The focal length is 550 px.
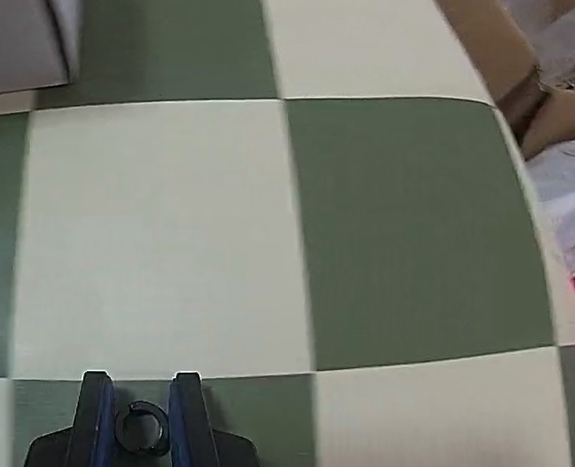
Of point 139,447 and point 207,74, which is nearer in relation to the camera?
point 139,447

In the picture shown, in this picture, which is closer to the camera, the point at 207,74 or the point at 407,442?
the point at 407,442

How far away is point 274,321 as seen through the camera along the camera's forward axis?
5.48 inches

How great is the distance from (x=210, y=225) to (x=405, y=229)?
0.055 m

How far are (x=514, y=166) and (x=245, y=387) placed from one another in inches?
4.36

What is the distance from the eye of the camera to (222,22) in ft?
0.575

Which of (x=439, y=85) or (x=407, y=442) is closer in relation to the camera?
(x=407, y=442)

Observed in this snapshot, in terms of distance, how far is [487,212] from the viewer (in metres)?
0.162

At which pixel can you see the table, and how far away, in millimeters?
(145,196), 146 millimeters

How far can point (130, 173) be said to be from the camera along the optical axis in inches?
5.85

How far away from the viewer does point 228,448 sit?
0.287ft

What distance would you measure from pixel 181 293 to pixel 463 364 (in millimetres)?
78

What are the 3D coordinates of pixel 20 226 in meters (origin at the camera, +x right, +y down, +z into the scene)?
(-0.072, -0.002, 0.137)

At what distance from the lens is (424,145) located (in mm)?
167

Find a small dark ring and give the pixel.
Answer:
[141, 429]

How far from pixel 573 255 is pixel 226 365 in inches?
20.74

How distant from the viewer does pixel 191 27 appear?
173 millimetres

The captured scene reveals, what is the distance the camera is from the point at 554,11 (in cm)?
70.9

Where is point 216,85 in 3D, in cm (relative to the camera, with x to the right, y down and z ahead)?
(-2.0, -4.5, 16.4)
